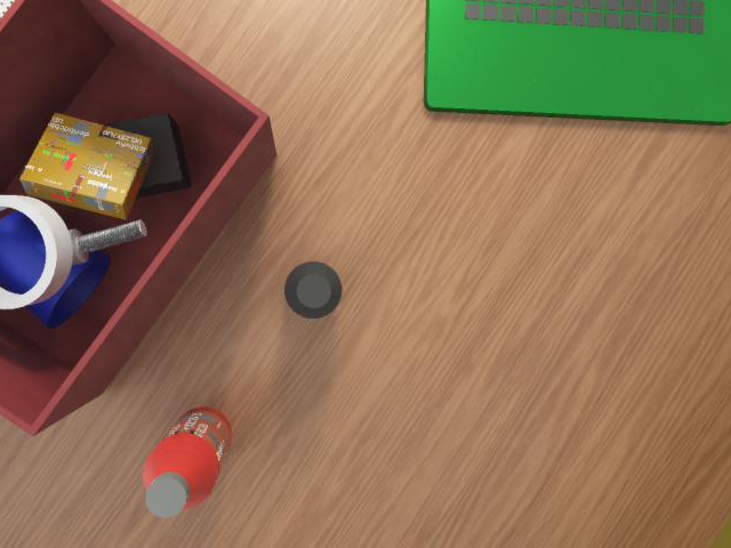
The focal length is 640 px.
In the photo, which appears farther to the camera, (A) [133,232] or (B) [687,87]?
(B) [687,87]

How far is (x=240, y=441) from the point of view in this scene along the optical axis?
65.9 centimetres

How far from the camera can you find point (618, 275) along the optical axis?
700 millimetres

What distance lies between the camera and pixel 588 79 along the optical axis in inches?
26.94

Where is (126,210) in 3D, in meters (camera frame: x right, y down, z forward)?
(-0.207, -0.055, 0.553)

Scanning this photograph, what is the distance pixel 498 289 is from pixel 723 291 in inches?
10.05

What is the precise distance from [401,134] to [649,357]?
14.33 inches

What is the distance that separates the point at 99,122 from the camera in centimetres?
64.2

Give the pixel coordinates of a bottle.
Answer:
(186,461)

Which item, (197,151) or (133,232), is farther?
(197,151)

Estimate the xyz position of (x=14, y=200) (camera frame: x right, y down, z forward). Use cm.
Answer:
(-28.5, -6.0, 51.7)

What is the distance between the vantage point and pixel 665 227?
2.316 feet

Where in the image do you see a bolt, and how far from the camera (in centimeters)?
(104, 239), 55.2 centimeters

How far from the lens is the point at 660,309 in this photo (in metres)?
0.705

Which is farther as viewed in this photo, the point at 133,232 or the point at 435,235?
the point at 435,235

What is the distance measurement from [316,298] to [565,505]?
1.221 ft

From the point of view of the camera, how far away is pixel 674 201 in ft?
2.319

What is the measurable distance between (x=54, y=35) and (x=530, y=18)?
463mm

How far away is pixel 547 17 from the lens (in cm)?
67.9

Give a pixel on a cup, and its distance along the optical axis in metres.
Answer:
(25, 263), 0.559 metres
